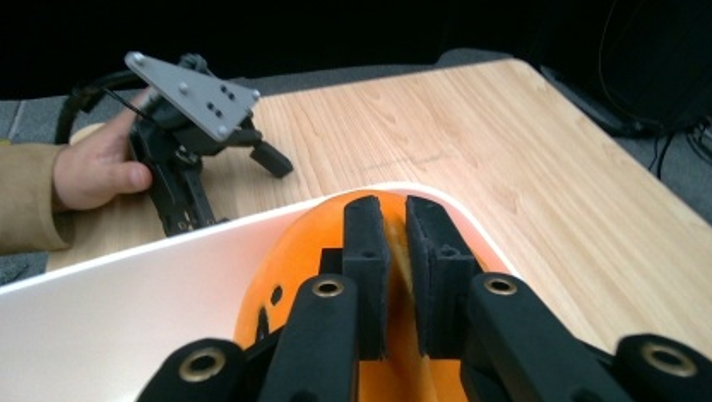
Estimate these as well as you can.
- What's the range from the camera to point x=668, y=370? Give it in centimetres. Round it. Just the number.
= 5
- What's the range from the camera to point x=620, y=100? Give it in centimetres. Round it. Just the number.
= 141
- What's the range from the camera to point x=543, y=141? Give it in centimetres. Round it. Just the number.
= 43
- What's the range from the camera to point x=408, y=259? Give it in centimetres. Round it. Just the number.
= 10
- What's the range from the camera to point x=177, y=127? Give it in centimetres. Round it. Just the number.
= 26
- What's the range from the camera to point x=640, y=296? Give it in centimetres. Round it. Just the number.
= 31
